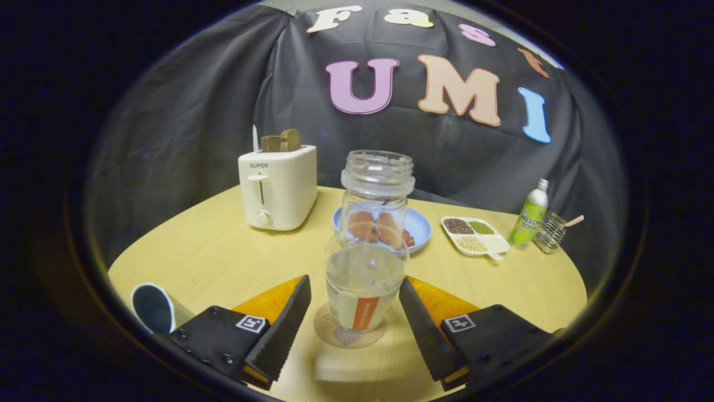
Query: Work out how far point x=326, y=327 is from point x=490, y=310. I need it in millimetres. A rough figure will do. Tell me briefly.
Result: I'd say 180mm.
Query: Please report the distance between the lens and point x=490, y=310. I need it in millimetres. A rough figure will do. Tell me briefly.
Result: Depth: 64mm.
Query: What's the distance from my viewpoint to point x=269, y=214 in millimetres? A rough figure will do. Tell me briefly.
Result: 338mm or so.
Query: What is the distance between point x=258, y=103 and point x=347, y=336, measured point to point in millimetres? A rough figure will do. Tell me briefly.
Result: It comes to 999mm.
Query: If I'm looking through this camera, how far away is point x=258, y=103 in millimetres? A rough figure will do. Tell me briefly.
Result: That's 628mm.
Query: Quick one: depth of point x=216, y=151 in millimetres? A rough figure will do. Tell me briefly.
Result: Somewhere near 539mm.
Query: Measure how far point x=216, y=151 and point x=283, y=239 are from each other. I need it in millimetres. A rough figure will do. Tell me briefly.
Result: Roughly 599mm in a straight line.
